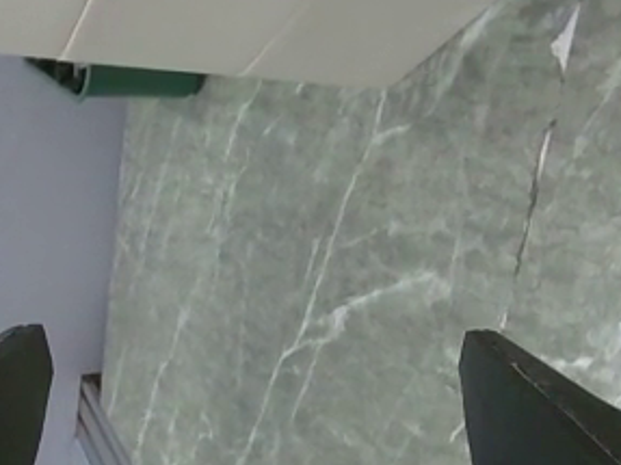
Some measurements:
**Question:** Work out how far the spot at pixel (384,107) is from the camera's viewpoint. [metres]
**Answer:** 0.403

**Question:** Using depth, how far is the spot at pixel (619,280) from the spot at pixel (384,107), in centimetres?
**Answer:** 15.6

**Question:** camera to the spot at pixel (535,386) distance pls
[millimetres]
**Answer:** 111

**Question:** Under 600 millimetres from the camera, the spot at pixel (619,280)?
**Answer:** yes

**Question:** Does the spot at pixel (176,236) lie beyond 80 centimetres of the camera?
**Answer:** no

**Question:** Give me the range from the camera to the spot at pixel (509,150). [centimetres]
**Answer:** 33.0

